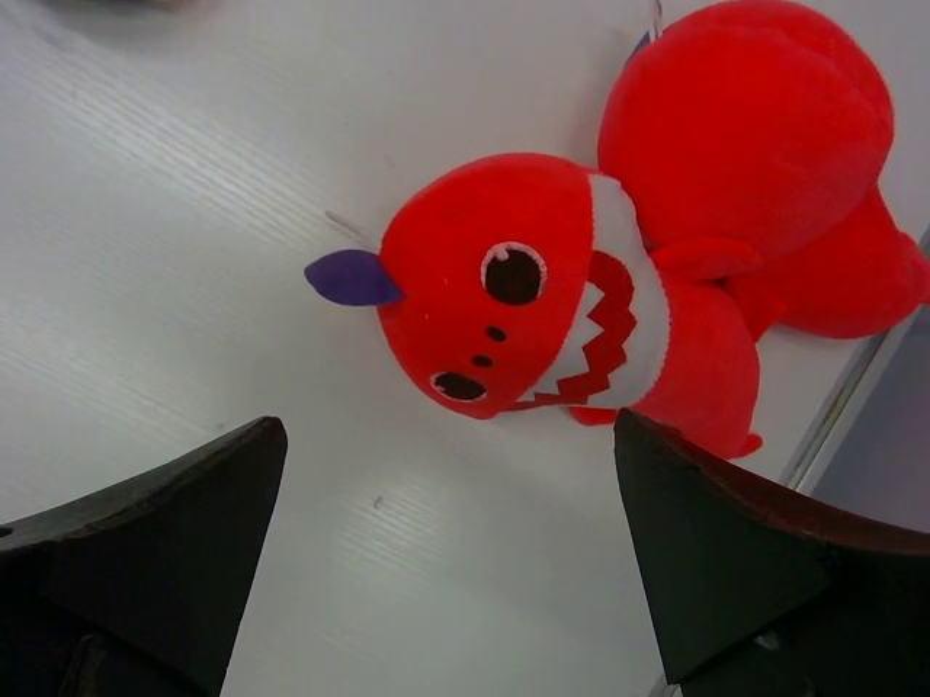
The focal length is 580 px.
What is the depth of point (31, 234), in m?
0.281
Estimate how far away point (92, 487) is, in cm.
29.3
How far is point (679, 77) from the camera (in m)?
0.225
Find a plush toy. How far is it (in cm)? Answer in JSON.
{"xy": [538, 279], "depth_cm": 20.6}
